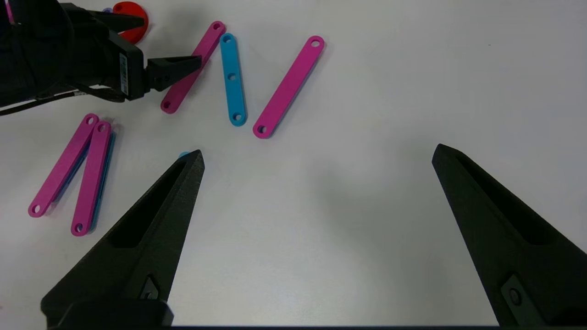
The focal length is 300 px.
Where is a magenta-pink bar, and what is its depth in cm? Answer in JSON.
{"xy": [102, 129], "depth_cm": 34.3}
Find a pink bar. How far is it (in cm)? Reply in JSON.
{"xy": [49, 189], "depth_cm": 32.9}
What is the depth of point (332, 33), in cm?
33.9
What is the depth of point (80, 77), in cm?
25.0
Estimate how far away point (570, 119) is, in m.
0.280
